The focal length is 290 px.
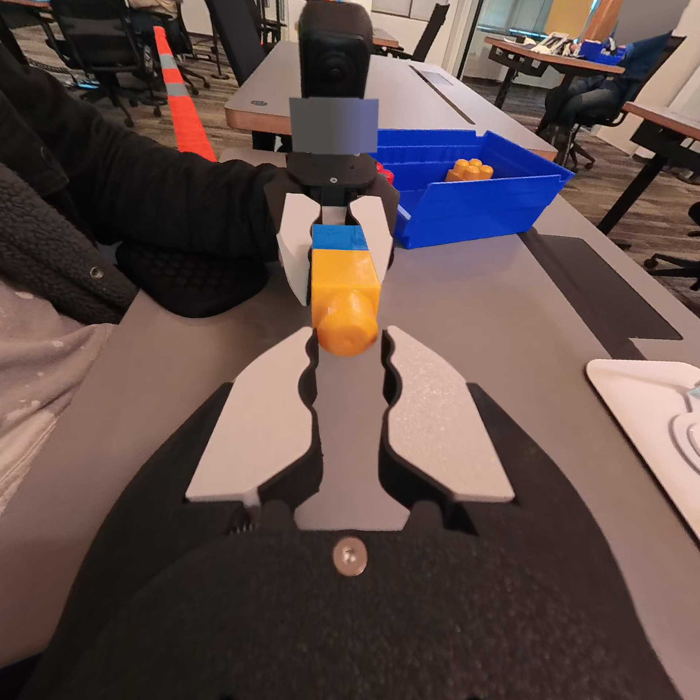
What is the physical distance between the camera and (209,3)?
2.284 ft

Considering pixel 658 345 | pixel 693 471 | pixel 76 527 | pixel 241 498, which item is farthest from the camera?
pixel 658 345

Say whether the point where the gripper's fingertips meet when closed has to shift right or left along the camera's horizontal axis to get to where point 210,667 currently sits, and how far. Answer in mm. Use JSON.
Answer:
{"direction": "left", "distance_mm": 19}

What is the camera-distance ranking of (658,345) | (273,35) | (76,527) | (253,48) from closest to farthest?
(76,527), (658,345), (253,48), (273,35)

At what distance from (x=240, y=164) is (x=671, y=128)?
89.26 inches

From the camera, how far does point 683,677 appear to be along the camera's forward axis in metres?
0.180

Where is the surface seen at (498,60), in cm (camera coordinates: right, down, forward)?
(143.9, -280.8, 285.1)

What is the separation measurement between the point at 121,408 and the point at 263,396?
229mm

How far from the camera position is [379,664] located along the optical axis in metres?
0.039

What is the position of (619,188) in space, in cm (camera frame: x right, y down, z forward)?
(279.0, -167.6, 304.3)

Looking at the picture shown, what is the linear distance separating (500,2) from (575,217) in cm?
685.1

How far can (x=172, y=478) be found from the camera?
66 mm

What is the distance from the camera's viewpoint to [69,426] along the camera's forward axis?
23.0cm

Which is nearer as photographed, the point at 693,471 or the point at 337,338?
the point at 337,338

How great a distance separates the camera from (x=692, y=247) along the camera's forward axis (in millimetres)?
2335

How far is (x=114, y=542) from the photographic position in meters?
0.055

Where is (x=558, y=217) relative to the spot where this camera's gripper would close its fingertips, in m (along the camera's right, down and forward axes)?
(0.426, -0.261, 0.455)

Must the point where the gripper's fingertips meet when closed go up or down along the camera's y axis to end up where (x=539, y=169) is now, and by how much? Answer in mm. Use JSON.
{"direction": "up", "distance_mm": 303}

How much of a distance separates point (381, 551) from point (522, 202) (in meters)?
0.562

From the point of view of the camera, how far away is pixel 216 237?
349 mm

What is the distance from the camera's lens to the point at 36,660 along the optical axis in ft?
0.487

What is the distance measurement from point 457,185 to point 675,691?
17.45 inches

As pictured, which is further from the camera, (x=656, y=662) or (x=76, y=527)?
(x=76, y=527)

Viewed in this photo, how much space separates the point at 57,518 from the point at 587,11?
3659 millimetres

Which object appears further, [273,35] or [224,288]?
[273,35]

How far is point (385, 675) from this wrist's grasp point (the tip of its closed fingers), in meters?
0.118

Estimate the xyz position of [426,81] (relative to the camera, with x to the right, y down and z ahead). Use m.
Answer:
(0.289, -1.023, 1.118)
